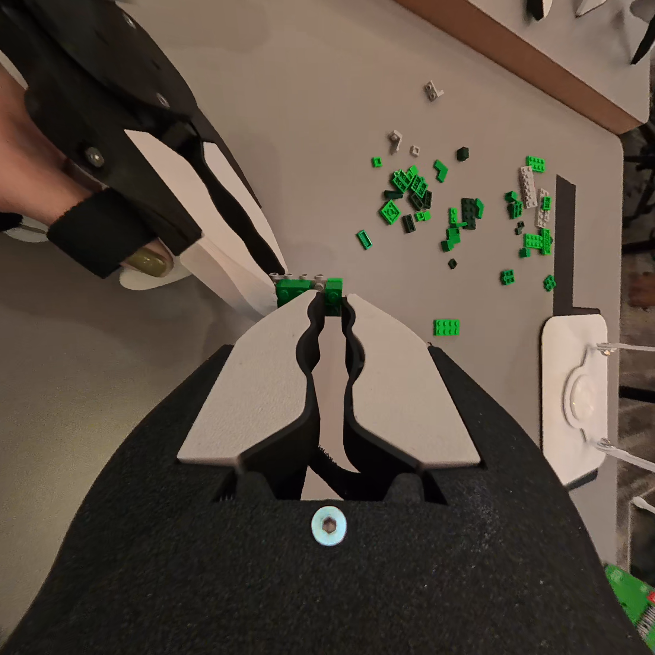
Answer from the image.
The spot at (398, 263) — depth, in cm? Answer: The spot at (398, 263) sits about 27.7 cm away.
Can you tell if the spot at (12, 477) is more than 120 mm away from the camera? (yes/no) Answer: Yes
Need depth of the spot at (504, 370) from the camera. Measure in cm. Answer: Its depth is about 35.0 cm.
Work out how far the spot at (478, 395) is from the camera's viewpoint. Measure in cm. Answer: It's 7.8 cm away.
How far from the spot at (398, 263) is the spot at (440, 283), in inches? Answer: Just about 2.2 in.
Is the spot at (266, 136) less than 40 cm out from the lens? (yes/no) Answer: Yes
